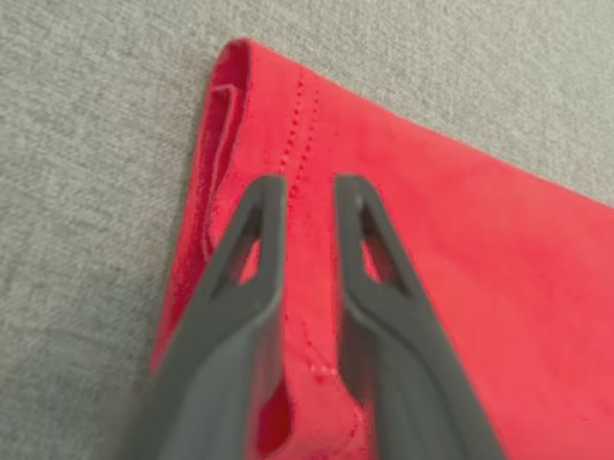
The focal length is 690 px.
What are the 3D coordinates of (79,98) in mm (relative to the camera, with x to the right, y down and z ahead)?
(-43, -26, 129)

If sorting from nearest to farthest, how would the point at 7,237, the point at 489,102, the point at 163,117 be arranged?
the point at 7,237
the point at 163,117
the point at 489,102

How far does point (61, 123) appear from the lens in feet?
0.41

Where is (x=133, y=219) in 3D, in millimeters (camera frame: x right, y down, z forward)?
(-33, -2, 131)

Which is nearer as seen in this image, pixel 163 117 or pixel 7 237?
pixel 7 237

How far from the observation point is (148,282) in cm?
13.1

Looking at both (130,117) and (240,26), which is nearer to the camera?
(130,117)

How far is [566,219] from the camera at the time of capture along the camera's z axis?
8.08 inches

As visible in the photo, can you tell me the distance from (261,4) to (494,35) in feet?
0.33

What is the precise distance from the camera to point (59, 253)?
122 mm

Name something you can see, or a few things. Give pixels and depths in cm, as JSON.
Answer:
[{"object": "hem", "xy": [285, 96], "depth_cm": 14.5}]

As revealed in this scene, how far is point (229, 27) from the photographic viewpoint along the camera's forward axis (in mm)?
155

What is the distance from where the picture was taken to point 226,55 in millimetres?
144

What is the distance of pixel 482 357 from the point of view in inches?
6.80

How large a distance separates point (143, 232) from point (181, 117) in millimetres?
26

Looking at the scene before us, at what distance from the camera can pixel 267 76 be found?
143 millimetres

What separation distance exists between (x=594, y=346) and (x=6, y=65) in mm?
172

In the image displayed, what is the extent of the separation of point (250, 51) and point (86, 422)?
0.08m
